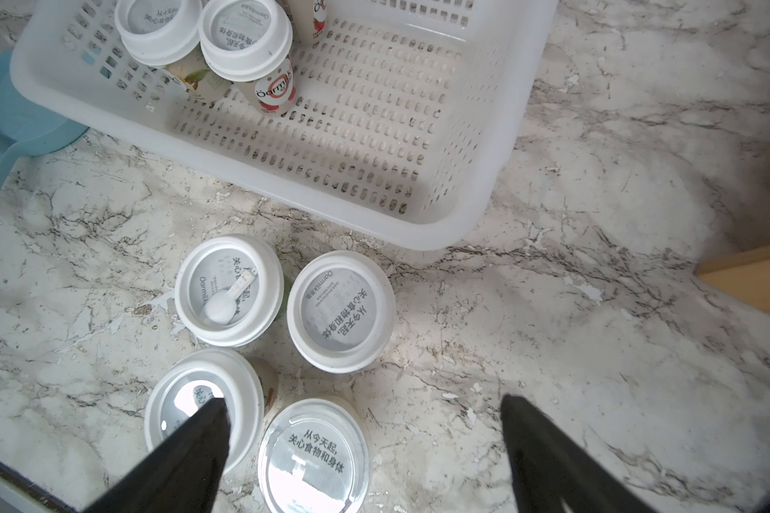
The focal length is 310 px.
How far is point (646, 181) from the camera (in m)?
0.268
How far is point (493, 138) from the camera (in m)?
0.178
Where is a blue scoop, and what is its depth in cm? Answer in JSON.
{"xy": [7, 128], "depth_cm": 33.0}
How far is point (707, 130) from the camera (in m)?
0.273
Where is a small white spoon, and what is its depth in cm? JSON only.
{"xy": [226, 298], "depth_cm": 20.7}
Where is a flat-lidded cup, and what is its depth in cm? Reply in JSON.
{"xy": [313, 460], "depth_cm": 19.2}
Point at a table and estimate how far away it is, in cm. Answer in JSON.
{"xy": [580, 303], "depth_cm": 25.2}
